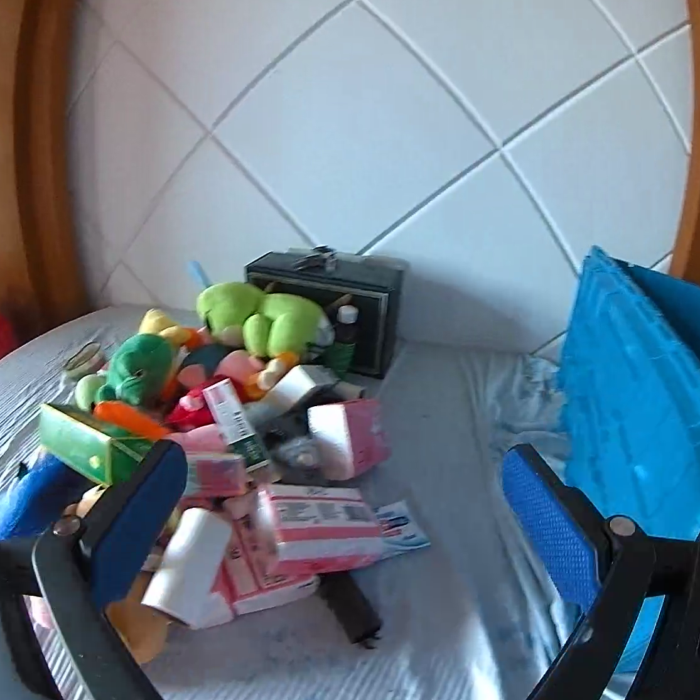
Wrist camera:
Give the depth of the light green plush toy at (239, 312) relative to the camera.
About 55.8 centimeters.
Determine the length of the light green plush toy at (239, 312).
About 21.3 centimeters.
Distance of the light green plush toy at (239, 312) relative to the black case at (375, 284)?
About 22.7 centimeters.
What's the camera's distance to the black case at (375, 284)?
About 63.4 centimeters.
